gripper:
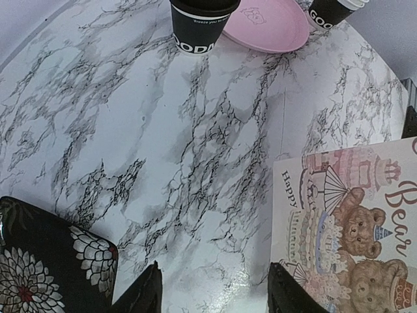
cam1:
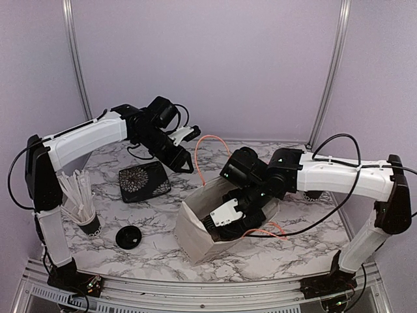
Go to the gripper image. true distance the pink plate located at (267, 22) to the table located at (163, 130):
10.8 inches
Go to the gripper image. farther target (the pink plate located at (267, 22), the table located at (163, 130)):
the pink plate
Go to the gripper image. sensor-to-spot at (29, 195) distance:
9.1 inches
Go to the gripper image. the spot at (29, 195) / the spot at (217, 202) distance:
10.5 inches
